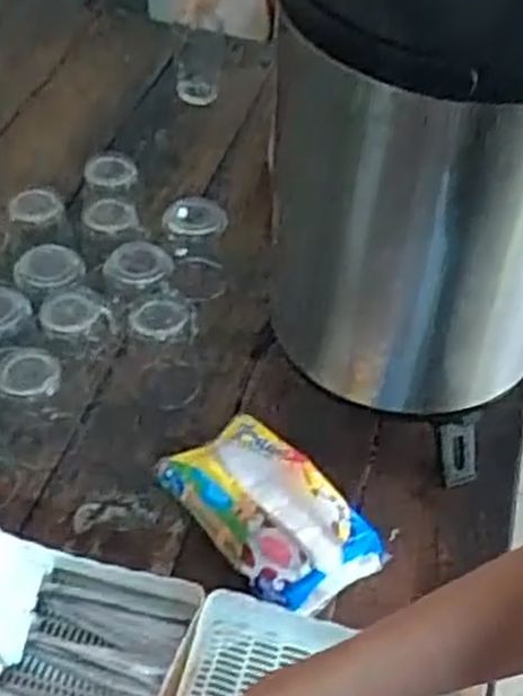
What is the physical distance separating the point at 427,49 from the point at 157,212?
0.522 metres

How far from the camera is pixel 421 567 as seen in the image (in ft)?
2.351

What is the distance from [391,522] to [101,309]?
12.79 inches

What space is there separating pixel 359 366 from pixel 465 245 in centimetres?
15.2

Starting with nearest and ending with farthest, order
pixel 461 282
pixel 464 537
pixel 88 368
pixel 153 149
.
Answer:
pixel 461 282, pixel 464 537, pixel 88 368, pixel 153 149

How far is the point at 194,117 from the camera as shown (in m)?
1.123

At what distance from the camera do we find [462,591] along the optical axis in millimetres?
451

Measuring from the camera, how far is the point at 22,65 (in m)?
1.175

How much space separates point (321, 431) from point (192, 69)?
1.779 feet

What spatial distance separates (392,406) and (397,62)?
0.291 meters

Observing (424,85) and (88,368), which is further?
(88,368)

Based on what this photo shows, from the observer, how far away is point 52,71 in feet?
3.867

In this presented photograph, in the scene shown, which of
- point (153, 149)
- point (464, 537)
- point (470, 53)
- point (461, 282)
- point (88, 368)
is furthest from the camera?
point (153, 149)

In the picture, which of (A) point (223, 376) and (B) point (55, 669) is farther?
(A) point (223, 376)

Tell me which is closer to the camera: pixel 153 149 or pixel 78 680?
pixel 78 680

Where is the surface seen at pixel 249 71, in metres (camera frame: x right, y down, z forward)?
(-0.015, -0.365, 1.179)

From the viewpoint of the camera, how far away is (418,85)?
50.8 centimetres

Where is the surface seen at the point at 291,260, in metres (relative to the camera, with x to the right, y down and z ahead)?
(0.030, -0.084, 0.837)

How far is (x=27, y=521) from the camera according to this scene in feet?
2.407

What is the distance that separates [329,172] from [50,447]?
1.130 feet

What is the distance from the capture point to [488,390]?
0.706 meters

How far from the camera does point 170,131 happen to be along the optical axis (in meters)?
1.090

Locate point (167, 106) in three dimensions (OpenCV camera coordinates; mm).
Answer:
(-121, -315, 1166)
